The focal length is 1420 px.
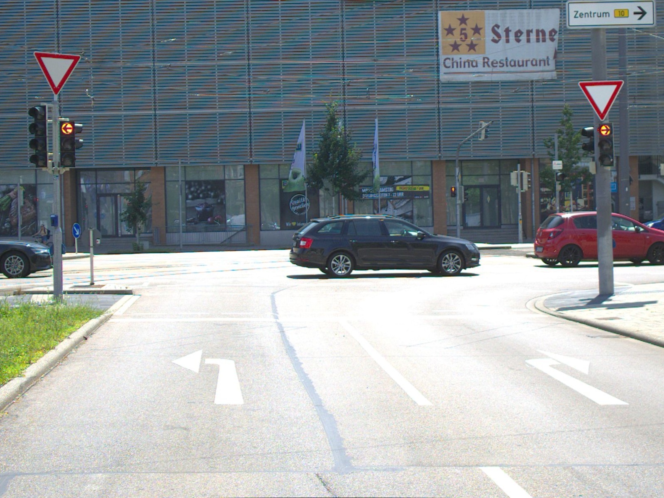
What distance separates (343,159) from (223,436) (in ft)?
203

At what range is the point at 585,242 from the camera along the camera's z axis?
3800 cm

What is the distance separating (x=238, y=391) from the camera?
12756 millimetres

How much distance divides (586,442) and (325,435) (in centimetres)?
187

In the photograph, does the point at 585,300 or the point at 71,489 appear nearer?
the point at 71,489

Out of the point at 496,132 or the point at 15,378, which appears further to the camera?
the point at 496,132

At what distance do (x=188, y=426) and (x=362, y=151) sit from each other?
62.7 metres

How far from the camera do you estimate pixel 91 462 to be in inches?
357

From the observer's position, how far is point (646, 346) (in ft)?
57.4

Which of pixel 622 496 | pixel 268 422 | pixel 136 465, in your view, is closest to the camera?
pixel 622 496

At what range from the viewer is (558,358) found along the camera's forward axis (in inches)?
625

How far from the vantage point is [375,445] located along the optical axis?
394 inches

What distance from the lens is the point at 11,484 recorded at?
27.9 feet

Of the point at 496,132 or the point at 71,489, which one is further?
the point at 496,132

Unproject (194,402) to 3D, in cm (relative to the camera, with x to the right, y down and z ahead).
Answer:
(-117, 129, 1206)

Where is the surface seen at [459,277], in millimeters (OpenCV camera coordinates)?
(3005, 673, 33647)

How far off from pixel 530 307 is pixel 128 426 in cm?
1480

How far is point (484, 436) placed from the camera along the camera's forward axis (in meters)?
10.4

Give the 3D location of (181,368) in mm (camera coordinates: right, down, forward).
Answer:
(-1572, 1244, 14853)

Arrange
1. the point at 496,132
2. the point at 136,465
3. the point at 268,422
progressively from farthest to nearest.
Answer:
the point at 496,132 → the point at 268,422 → the point at 136,465

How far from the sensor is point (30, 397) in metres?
12.3

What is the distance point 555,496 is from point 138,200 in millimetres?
64267

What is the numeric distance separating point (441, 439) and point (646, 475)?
1720 mm
